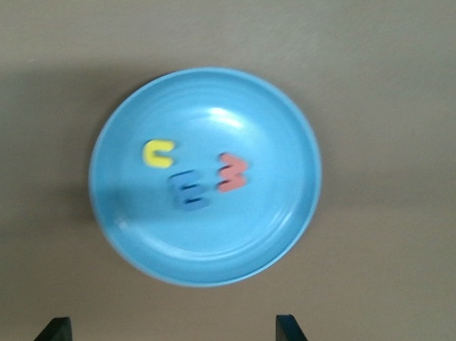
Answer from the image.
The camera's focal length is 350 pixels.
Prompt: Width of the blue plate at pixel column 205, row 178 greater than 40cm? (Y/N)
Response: N.

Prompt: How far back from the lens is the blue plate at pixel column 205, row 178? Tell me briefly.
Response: The range from the camera to the blue plate at pixel column 205, row 178 is 31.5cm.

